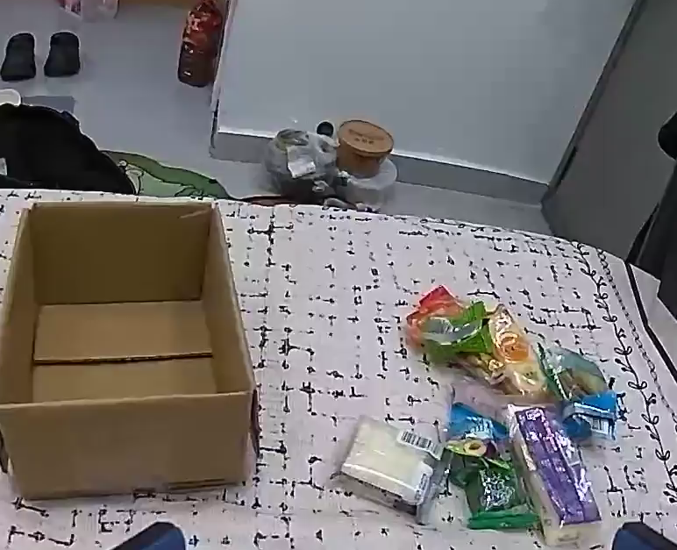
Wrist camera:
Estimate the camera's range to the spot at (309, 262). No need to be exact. 2 feet
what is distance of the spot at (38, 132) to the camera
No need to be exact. 4 feet
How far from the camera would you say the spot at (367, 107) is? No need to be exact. 5 feet
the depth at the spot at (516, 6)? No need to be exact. 5 feet
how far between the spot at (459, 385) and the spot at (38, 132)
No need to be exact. 3 feet
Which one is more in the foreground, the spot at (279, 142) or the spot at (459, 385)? the spot at (459, 385)
